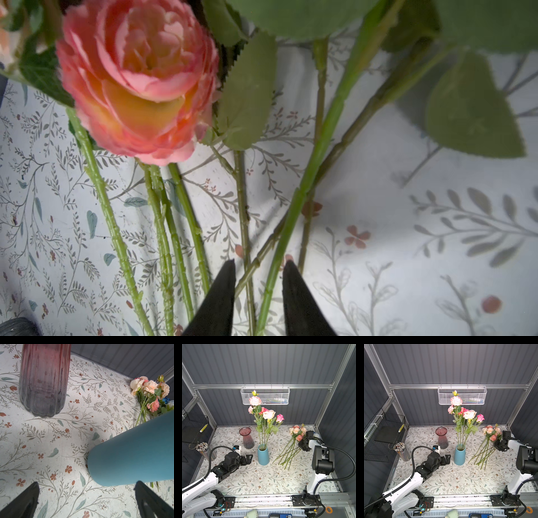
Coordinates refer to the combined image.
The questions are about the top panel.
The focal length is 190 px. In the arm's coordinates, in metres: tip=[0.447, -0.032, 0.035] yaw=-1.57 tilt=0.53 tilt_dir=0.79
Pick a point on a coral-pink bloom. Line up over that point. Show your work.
Coral-pink bloom: pixel (136, 84)
Going straight down, the gripper lands at: (272, 254)
Gap right in the image ~ -0.038 m
Gap up in the image ~ 0.080 m
Image right, in the arm's axes = (cos(yaw), sin(yaw)) = (cos(-1.57), sin(-1.57)) = (0.001, -1.000)
Image up, in the arm's axes = (-sin(yaw), cos(yaw)) = (1.000, 0.001)
Move = gap right * image right + gap up * image up = -0.038 * (0.001, -1.000) + 0.080 * (1.000, 0.001) = (0.080, 0.038) m
Goal = tip + move = (0.447, -0.032) + (0.080, 0.038) = (0.527, 0.006) m
Length of the move = sqrt(0.080**2 + 0.038**2) = 0.089 m
Already lined up (within 0.02 m)? 0.089 >= 0.02, so no
